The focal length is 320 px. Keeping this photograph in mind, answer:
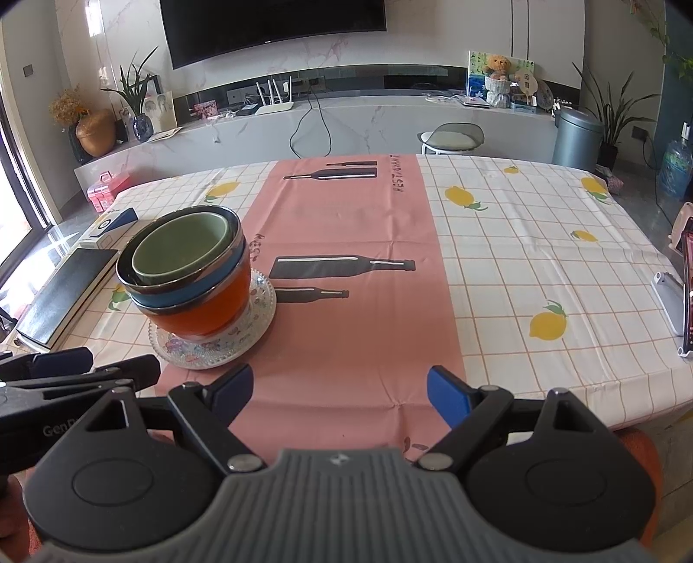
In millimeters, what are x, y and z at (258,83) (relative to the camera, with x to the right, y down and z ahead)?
(-460, -1165, 1503)

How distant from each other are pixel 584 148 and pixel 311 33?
143.1 centimetres

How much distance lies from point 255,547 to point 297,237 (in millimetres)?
420

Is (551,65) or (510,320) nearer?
(510,320)

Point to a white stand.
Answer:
[680, 299]

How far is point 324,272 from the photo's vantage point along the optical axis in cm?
38.0

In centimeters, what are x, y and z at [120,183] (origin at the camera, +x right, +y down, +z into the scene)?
(-134.2, -65.9, 156.9)

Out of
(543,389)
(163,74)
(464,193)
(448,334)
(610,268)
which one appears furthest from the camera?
(163,74)

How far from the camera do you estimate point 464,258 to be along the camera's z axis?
378mm

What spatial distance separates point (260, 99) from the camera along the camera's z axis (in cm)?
154.6

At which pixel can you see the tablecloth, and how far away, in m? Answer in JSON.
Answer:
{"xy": [498, 243], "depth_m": 0.393}

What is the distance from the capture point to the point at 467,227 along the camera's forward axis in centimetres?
42.2

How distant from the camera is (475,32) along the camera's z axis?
46.00 inches

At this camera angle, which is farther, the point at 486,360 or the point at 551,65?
the point at 551,65

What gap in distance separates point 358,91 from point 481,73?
686 millimetres

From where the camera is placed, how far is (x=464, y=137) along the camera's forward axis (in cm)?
117.4

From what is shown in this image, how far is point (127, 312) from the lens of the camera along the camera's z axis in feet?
1.205

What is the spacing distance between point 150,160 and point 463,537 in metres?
2.140

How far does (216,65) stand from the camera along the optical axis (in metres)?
1.429
